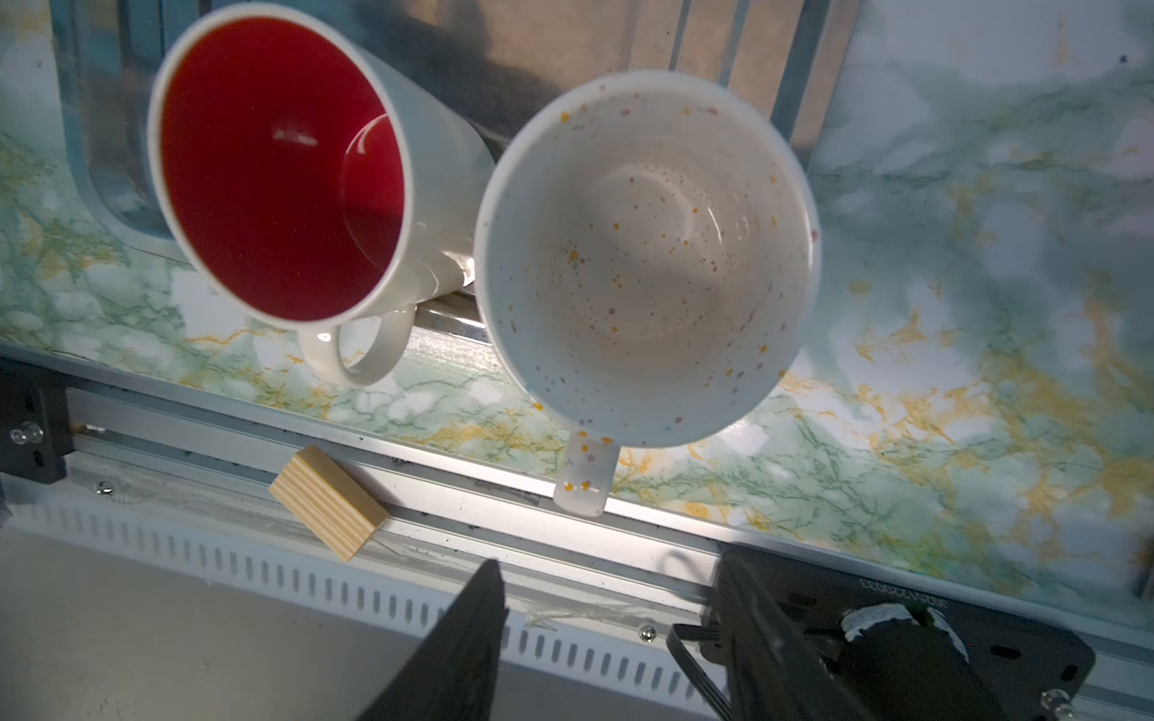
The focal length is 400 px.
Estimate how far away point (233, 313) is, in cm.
22.4
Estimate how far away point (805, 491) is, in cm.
21.6
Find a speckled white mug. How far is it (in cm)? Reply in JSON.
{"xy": [651, 249], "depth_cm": 19.1}
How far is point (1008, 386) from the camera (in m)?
0.194
